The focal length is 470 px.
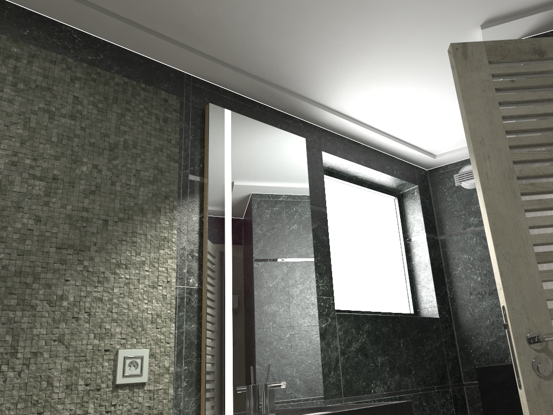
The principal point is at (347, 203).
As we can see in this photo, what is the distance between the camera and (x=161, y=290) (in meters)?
2.08

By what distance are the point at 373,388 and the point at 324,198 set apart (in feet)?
3.90

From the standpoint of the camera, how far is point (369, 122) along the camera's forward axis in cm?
330

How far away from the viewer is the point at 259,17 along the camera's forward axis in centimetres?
227

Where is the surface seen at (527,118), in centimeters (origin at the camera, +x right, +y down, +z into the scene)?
(72, -34, 188)

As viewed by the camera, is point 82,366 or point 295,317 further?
point 295,317

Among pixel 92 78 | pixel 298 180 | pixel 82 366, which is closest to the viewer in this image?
pixel 82 366

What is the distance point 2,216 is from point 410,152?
106 inches

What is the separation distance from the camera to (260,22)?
2.31 metres

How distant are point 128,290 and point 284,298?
0.79 meters

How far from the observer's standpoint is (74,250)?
1.88 meters

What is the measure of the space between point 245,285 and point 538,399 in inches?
55.7

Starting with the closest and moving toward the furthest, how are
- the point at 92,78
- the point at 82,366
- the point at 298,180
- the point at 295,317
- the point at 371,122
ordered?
the point at 82,366 < the point at 92,78 < the point at 295,317 < the point at 298,180 < the point at 371,122

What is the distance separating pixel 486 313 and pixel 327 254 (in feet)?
4.63

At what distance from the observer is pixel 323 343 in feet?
8.65

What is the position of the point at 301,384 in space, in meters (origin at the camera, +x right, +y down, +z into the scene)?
(-0.23, 0.91, 2.39)

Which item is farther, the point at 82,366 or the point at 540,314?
the point at 82,366

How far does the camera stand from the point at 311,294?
2.63 meters

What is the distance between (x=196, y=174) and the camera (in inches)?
94.5

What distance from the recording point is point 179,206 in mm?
2276

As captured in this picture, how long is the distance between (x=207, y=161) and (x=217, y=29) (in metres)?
0.66

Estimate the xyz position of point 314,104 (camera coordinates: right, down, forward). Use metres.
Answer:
(-0.21, -0.63, 2.99)

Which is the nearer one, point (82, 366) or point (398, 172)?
point (82, 366)
